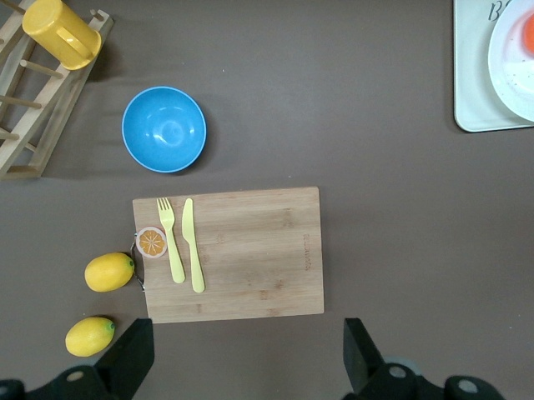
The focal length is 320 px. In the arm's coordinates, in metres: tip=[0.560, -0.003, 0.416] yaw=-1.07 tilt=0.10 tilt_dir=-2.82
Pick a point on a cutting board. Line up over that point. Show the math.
Cutting board: at (259, 237)
Going straight down, the gripper lands at: (267, 196)
Error right in the picture ≈ -0.017 m
Error up in the picture ≈ -0.073 m
Picture right, in the arm's axes = (cos(yaw), sin(yaw)) = (cos(-1.07), sin(-1.07)) = (0.480, -0.877)
Picture up, in the arm's axes = (-sin(yaw), cos(yaw)) = (0.877, 0.480)
Move = error right × picture right + error up × picture up = -0.017 × (0.480, -0.877) + (-0.073) × (0.877, 0.480) = (-0.072, -0.020) m
Goal = tip + move = (0.560, -0.003) + (-0.072, -0.020) = (0.488, -0.023) m
Distance to move = √((-0.072)² + (-0.020)²) = 0.075 m
Lined up already (within 0.02 m)? 0.075 ≥ 0.02, so no
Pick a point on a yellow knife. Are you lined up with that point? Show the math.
Yellow knife: at (188, 225)
Going straight down, the gripper lands at: (267, 196)
Error right in the picture ≈ -0.142 m
Error up in the picture ≈ -0.048 m
Picture right, in the arm's axes = (cos(yaw), sin(yaw)) = (cos(-1.07), sin(-1.07)) = (0.480, -0.877)
Picture up, in the arm's axes = (-sin(yaw), cos(yaw)) = (0.877, 0.480)
Move = error right × picture right + error up × picture up = -0.142 × (0.480, -0.877) + (-0.048) × (0.877, 0.480) = (-0.110, 0.101) m
Goal = tip + move = (0.560, -0.003) + (-0.110, 0.101) = (0.450, 0.098) m
Distance to move = √((-0.110)² + 0.101²) = 0.149 m
Lined up (within 0.02 m)? 0.149 ≥ 0.02, so no
